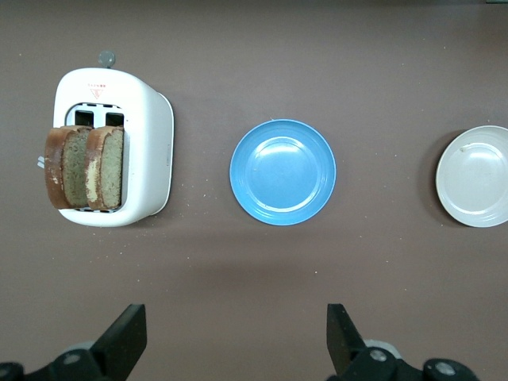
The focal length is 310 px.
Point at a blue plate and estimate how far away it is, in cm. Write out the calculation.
Position in the image: (282, 163)
Edge pixels: (245, 209), (320, 135)
Span in the image = sqrt((320 - 245)^2 + (209 - 135)^2) = 105 px
Physical span: about 19.7 cm
Depth = focal length * physical span / span in the image = 310 * 19.7 / 105 = 58.2 cm
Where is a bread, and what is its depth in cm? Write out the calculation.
Position in the image: (66, 142)
Edge pixels: (64, 207), (69, 126)
Span in the image = sqrt((69 - 64)^2 + (207 - 126)^2) = 81 px
Physical span: about 10.0 cm
Depth = focal length * physical span / span in the image = 310 * 10.0 / 81 = 38.3 cm
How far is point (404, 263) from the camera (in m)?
0.62
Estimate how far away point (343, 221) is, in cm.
61.2
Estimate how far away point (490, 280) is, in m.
0.64
